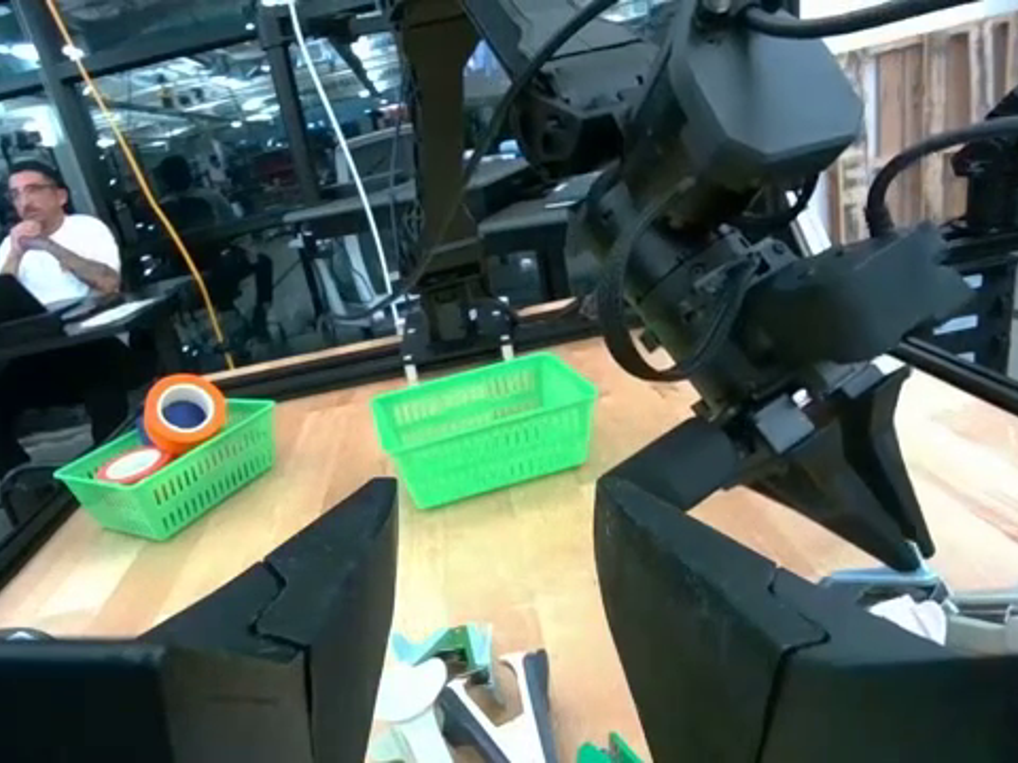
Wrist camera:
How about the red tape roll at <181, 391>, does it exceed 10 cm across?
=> no
